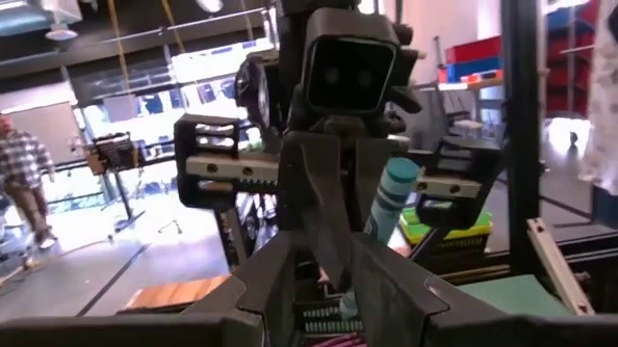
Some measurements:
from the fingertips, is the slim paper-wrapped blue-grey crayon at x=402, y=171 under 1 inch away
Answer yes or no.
no
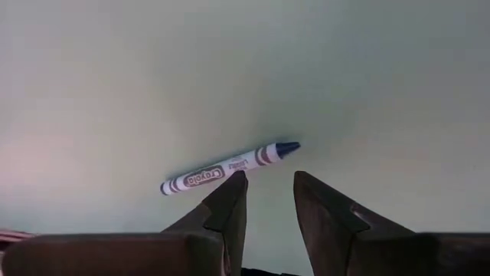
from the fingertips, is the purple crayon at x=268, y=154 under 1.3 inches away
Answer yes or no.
yes
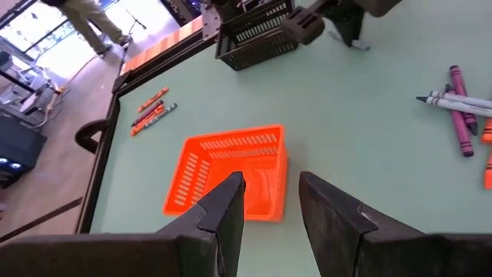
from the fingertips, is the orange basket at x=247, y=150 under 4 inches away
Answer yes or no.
no
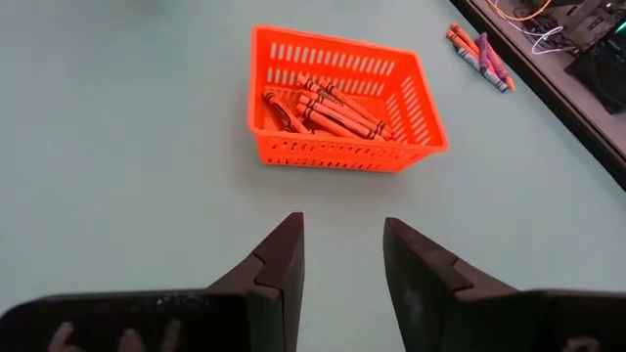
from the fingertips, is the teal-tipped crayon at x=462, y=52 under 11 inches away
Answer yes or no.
no
